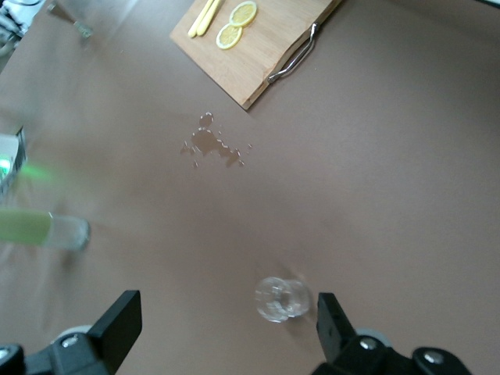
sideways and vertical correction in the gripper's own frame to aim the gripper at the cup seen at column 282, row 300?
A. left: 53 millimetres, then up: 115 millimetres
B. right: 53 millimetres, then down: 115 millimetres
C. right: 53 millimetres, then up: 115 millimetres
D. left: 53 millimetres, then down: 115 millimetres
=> B. right: 53 millimetres, then down: 115 millimetres
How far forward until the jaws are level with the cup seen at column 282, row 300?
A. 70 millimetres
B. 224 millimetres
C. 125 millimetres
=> B. 224 millimetres
